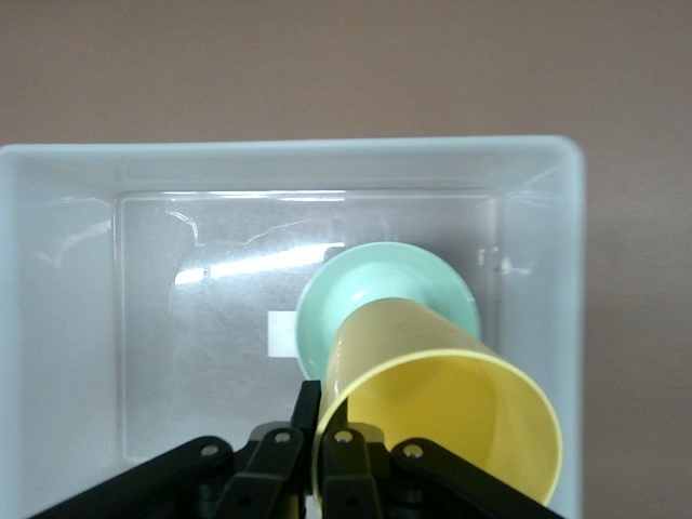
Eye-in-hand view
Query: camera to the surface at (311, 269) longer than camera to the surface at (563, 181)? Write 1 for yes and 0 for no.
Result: 1
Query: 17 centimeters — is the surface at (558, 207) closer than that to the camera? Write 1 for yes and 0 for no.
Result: 0
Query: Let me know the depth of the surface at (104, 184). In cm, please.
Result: approximately 29.1 centimeters
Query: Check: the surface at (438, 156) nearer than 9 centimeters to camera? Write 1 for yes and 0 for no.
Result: 0
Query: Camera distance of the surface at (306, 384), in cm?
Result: approximately 15.8 centimeters
